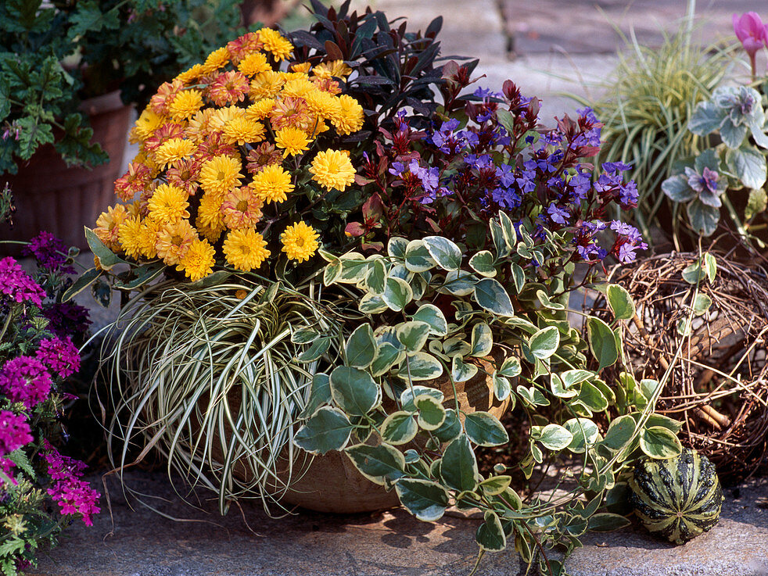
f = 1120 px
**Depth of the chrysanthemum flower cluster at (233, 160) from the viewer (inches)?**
38.0

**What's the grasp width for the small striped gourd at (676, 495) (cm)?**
8.1

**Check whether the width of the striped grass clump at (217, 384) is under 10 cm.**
no

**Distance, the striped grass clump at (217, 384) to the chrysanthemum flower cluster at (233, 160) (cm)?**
19.3

